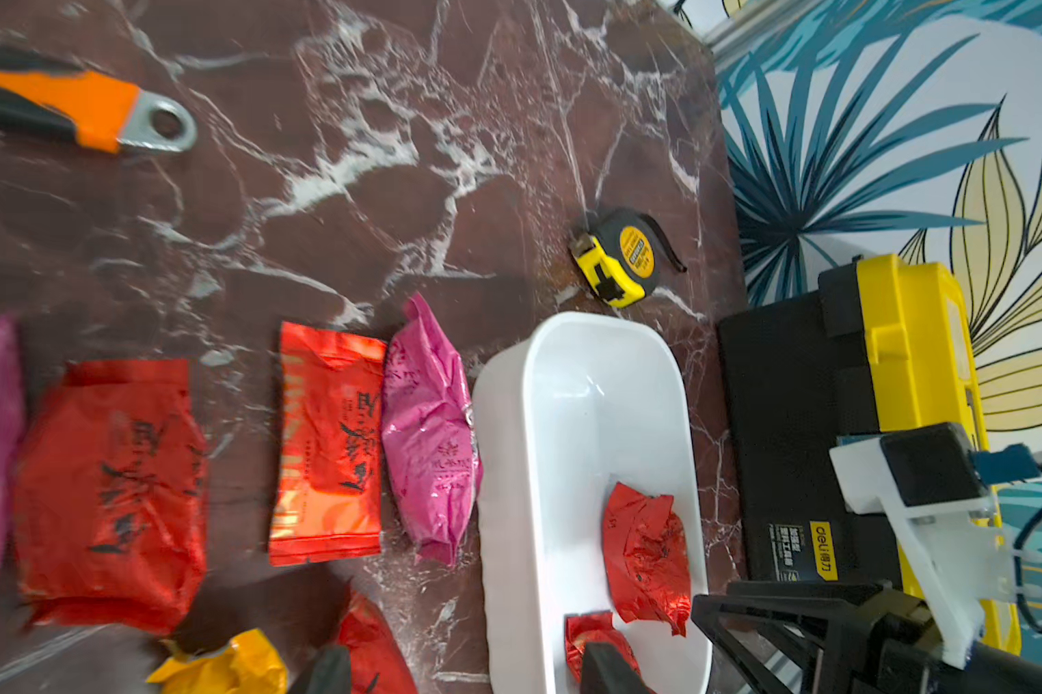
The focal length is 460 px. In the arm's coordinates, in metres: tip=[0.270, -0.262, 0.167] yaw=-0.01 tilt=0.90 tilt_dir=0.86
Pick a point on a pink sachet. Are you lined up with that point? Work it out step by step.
Pink sachet: at (431, 451)
Going straight down, the gripper lands at: (255, 566)
Offset right in the image ≈ 0.066 m
Offset up in the image ≈ 0.050 m
Image right, in the arm's axes = (cos(yaw), sin(yaw)) = (cos(-0.01), sin(-0.01)) = (1.000, -0.010)
Image up, in the arm's axes = (-sin(yaw), cos(yaw)) = (0.010, 1.000)
Move = offset right * image right + offset up * image up = 0.066 * (1.000, -0.010) + 0.050 * (0.010, 1.000) = (0.067, 0.049) m
New position = tip + move = (0.270, -0.262) + (0.067, 0.049) = (0.337, -0.213) m
Length of the move = sqrt(0.067^2 + 0.049^2) = 0.083 m
Lined up (within 0.02 m)? 0.083 >= 0.02, so no
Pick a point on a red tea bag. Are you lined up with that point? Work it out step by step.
Red tea bag: at (645, 556)
Going straight down, the gripper lands at: (255, 566)
Offset right in the image ≈ 0.248 m
Offset up in the image ≈ -0.012 m, ignoring height (the point only appears above the landing spot because of the viewpoint)
Image right, in the arm's axes = (cos(yaw), sin(yaw)) = (cos(-0.01), sin(-0.01)) = (1.000, -0.010)
Image up, in the arm's axes = (-sin(yaw), cos(yaw)) = (0.010, 1.000)
Move = offset right * image right + offset up * image up = 0.248 * (1.000, -0.010) + (-0.012) * (0.010, 1.000) = (0.248, -0.014) m
New position = tip + move = (0.270, -0.262) + (0.248, -0.014) = (0.518, -0.276) m
Length of the move = sqrt(0.248^2 + (-0.014)^2) = 0.248 m
Lined up (within 0.02 m)? 0.248 >= 0.02, so no
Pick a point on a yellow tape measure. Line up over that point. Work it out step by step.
Yellow tape measure: at (623, 252)
Going straight down, the gripper lands at: (255, 566)
Offset right in the image ≈ 0.248 m
Offset up in the image ≈ 0.204 m
Image right, in the arm's axes = (cos(yaw), sin(yaw)) = (cos(-0.01), sin(-0.01)) = (1.000, -0.010)
Image up, in the arm's axes = (-sin(yaw), cos(yaw)) = (0.010, 1.000)
Move = offset right * image right + offset up * image up = 0.248 * (1.000, -0.010) + 0.204 * (0.010, 1.000) = (0.250, 0.202) m
New position = tip + move = (0.270, -0.262) + (0.250, 0.202) = (0.520, -0.060) m
Length of the move = sqrt(0.250^2 + 0.202^2) = 0.321 m
Lined up to begin with (within 0.02 m)? 0.321 >= 0.02, so no
